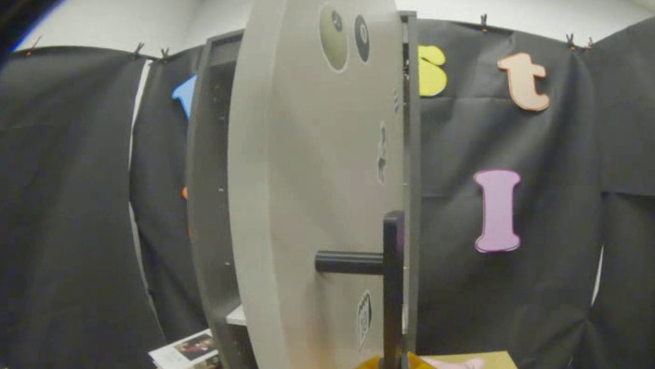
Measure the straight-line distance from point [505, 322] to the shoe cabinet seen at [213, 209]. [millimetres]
About 1017mm, straight-line.

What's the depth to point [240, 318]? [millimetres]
Point [240, 318] sits about 524mm away.

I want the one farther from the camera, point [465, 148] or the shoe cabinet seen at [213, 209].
It's point [465, 148].

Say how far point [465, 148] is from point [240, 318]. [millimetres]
Estimated: 829mm.

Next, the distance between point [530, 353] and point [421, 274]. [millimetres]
It comes to 623mm.

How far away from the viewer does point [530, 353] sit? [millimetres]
Somewhere near 797mm.

